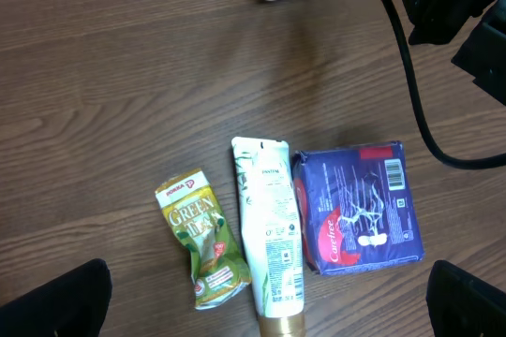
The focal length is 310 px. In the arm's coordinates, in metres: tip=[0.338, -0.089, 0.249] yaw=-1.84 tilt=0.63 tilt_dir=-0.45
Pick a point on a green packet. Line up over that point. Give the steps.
Green packet: at (191, 210)
Where the gripper would land: (235, 237)
Offset right in the picture ≈ -0.044 m
Offset up in the picture ≈ 0.026 m
Picture right, in the arm's axes = (cos(yaw), sin(yaw)) = (cos(-1.84), sin(-1.84)) = (-0.266, -0.964)
Picture up, in the arm's axes = (-sin(yaw), cos(yaw)) = (0.964, -0.266)
Move = offset right × picture right + offset up × picture up = -0.044 × (-0.266, -0.964) + 0.026 × (0.964, -0.266) = (0.037, 0.035) m
New position = tip + move = (0.338, -0.089) + (0.037, 0.035) = (0.375, -0.054) m
Distance to move = √(0.037² + 0.035²) = 0.051 m
Already lined up (within 0.02 m)? 0.051 ≥ 0.02, so no
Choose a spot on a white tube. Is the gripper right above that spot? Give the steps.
White tube: at (270, 230)
Where the gripper would land: (235, 237)
Offset right in the picture ≈ 0.036 m
Offset up in the picture ≈ 0.007 m
Picture right, in the arm's axes = (cos(yaw), sin(yaw)) = (cos(-1.84), sin(-1.84)) = (-0.266, -0.964)
Picture up, in the arm's axes = (-sin(yaw), cos(yaw)) = (0.964, -0.266)
Move = offset right × picture right + offset up × picture up = 0.036 × (-0.266, -0.964) + 0.007 × (0.964, -0.266) = (-0.003, -0.037) m
New position = tip + move = (0.338, -0.089) + (-0.003, -0.037) = (0.335, -0.126) m
Distance to move = √((-0.003)² + (-0.037)²) = 0.037 m
Lined up (within 0.02 m)? 0.037 ≥ 0.02, so no
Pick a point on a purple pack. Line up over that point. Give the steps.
Purple pack: at (362, 238)
Where the gripper would land: (235, 237)
Offset right in the picture ≈ 0.125 m
Offset up in the picture ≈ 0.000 m
Picture right, in the arm's axes = (cos(yaw), sin(yaw)) = (cos(-1.84), sin(-1.84)) = (-0.266, -0.964)
Picture up, in the arm's axes = (-sin(yaw), cos(yaw)) = (0.964, -0.266)
Move = offset right × picture right + offset up × picture up = 0.125 × (-0.266, -0.964) + 0.000 × (0.964, -0.266) = (-0.033, -0.120) m
New position = tip + move = (0.338, -0.089) + (-0.033, -0.120) = (0.305, -0.209) m
Distance to move = √((-0.033)² + (-0.120)²) = 0.124 m
Already lined up (within 0.02 m)? 0.124 ≥ 0.02, so no
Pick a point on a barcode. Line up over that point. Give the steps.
Barcode: at (395, 176)
Where the gripper would land: (235, 237)
Offset right in the picture ≈ 0.166 m
Offset up in the picture ≈ 0.064 m
Picture right, in the arm's axes = (cos(yaw), sin(yaw)) = (cos(-1.84), sin(-1.84)) = (-0.266, -0.964)
Picture up, in the arm's axes = (-sin(yaw), cos(yaw)) = (0.964, -0.266)
Move = offset right × picture right + offset up × picture up = 0.166 × (-0.266, -0.964) + 0.064 × (0.964, -0.266) = (0.018, -0.177) m
New position = tip + move = (0.338, -0.089) + (0.018, -0.177) = (0.356, -0.266) m
Distance to move = √(0.018² + (-0.177)²) = 0.178 m
Already lined up (within 0.02 m)? 0.178 ≥ 0.02, so no
